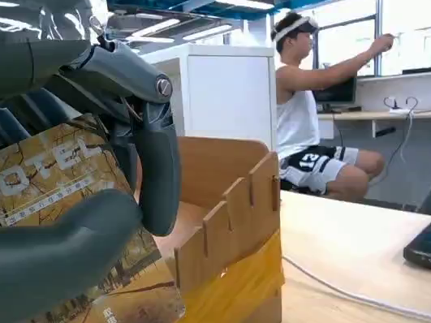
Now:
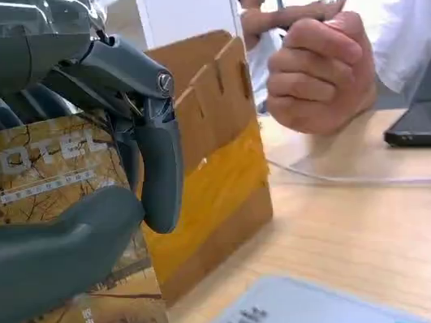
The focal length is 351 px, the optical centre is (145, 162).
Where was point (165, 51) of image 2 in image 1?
[203, 144]
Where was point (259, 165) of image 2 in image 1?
[275, 275]
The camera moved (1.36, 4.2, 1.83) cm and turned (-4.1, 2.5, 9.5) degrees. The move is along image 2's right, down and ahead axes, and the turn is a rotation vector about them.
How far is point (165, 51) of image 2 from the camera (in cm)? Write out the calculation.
Match in image 1: (203, 144)
Lens distortion: small
Without the rotation = (203, 144) rotated by (4.1, -2.5, -9.5) degrees = (182, 111)
Shift in y = 111 − 51 = 60 px
Pixels from centre = 111 − 162 = -51 px
Depth = (focal length × move down − pixels from centre × move ahead) ÷ shift = (351 × 4.2 − (-51) × 1.83) ÷ 60 = (1474.2 − (-93.33)) ÷ 60 = 1567.53 ÷ 60 = 26.1 cm
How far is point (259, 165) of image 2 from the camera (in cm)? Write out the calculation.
Match in image 1: (275, 275)
Lens distortion: small
Without the rotation = (275, 275) rotated by (4.1, -2.5, -9.5) degrees = (270, 226)
Shift in y = 226 − 165 = 61 px
Pixels from centre = 226 − 162 = 64 px
Depth = (focal length × move down − pixels from centre × move ahead) ÷ shift = (351 × 4.2 − 64 × 1.83) ÷ 61 = (1474.2 − 117.12) ÷ 61 = 1357.08 ÷ 61 = 22.2 cm
